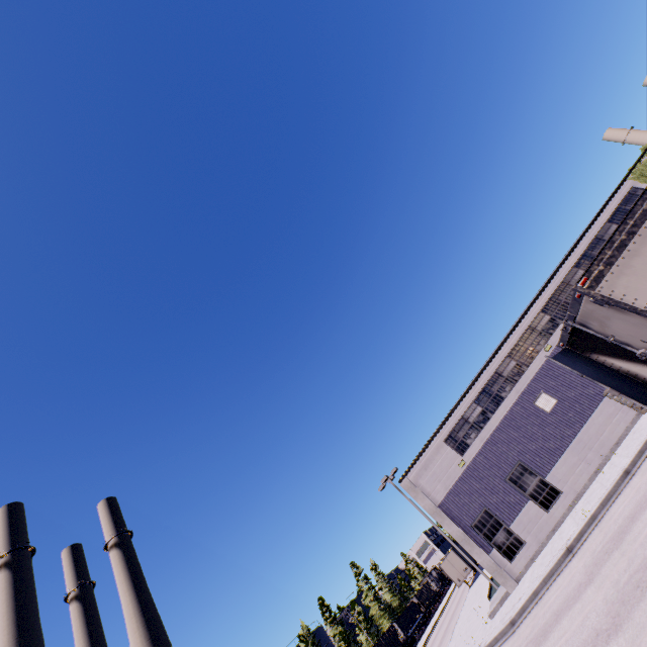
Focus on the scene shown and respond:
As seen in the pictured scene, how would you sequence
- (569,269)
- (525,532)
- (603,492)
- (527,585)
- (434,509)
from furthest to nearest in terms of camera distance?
1. (569,269)
2. (434,509)
3. (525,532)
4. (527,585)
5. (603,492)

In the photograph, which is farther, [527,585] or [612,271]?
[527,585]

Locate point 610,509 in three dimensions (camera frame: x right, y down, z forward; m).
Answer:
(12.03, 7.79, 13.58)

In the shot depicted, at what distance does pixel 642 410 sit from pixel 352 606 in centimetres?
7712

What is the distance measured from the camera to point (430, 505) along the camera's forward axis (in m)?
20.9

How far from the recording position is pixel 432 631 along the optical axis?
46.2 metres

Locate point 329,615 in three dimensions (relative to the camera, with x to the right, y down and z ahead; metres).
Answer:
(1.26, 65.87, 73.06)

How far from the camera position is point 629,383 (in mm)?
5367

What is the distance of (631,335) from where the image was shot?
4.50 metres

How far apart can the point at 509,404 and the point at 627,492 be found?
323 inches

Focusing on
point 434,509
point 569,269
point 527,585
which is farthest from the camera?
point 569,269

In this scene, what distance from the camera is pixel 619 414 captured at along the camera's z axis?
1838 centimetres

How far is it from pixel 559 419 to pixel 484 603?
48.0 ft

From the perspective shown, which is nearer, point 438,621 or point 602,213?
point 602,213

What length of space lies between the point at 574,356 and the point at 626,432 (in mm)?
18018

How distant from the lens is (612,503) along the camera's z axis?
1371 cm

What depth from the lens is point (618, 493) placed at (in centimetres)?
1373

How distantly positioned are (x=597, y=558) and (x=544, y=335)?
546 inches

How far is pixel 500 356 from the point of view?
22.4 metres

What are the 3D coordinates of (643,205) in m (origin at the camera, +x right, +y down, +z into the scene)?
(4.21, -1.55, 4.26)

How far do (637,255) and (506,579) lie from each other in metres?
21.3

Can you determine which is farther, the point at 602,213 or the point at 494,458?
the point at 602,213

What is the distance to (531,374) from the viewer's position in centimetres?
2114
